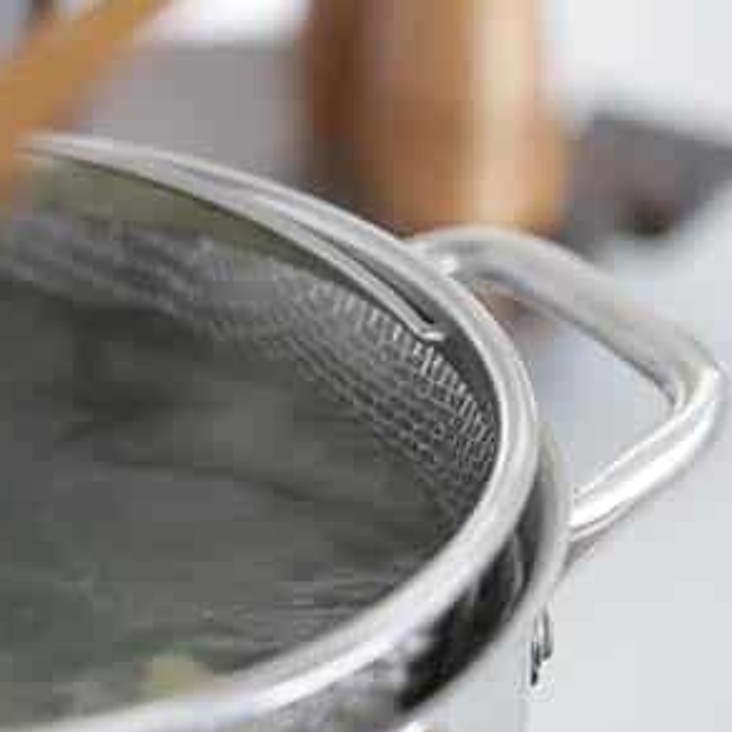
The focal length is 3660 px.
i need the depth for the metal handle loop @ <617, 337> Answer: ~74 centimeters
